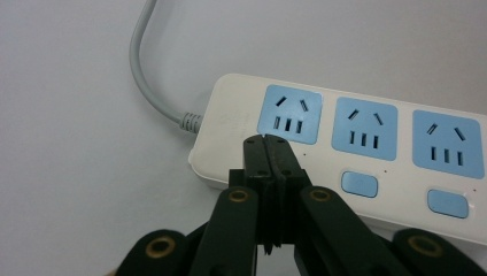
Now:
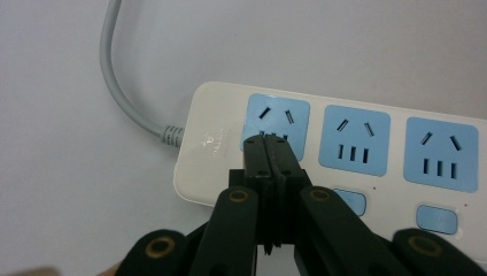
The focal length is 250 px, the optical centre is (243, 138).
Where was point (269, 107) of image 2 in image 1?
[285, 96]
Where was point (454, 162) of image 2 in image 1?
[459, 151]
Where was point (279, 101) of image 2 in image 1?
[294, 92]
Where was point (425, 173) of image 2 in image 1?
[433, 159]
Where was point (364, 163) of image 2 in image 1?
[375, 149]
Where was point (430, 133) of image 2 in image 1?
[435, 125]
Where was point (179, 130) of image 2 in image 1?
[198, 116]
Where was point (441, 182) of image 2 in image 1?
[449, 168]
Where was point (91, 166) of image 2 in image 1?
[107, 151]
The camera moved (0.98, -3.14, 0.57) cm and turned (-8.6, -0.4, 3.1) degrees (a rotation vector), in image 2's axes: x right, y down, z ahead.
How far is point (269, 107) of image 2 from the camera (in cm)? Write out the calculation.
Match in image 1: (285, 96)
Lens distortion: small
With the camera's turn undone = (285, 96) rotated by (8.6, 0.4, -3.1) degrees = (285, 54)
Shift in y = 54 - 107 = -53 px
Pixels from centre = 54 - 138 = -84 px
Depth = (focal length * move down - pixels from centre * move ahead) / shift = (250 * (-3.14) - (-84) * 0.57) / (-53) = (-785 - (-47.88)) / (-53) = -737.12 / (-53) = 13.9 cm
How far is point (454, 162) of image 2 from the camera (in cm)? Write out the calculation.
Match in image 1: (459, 151)
Lens distortion: small
With the camera's turn undone = (459, 151) rotated by (8.6, 0.4, -3.1) degrees = (463, 101)
Shift in y = 101 - 162 = -61 px
Pixels from centre = 101 - 138 = -37 px
Depth = (focal length * move down - pixels from centre * move ahead) / shift = (250 * (-3.14) - (-37) * 0.57) / (-61) = (-785 - (-21.09)) / (-61) = -763.91 / (-61) = 12.5 cm
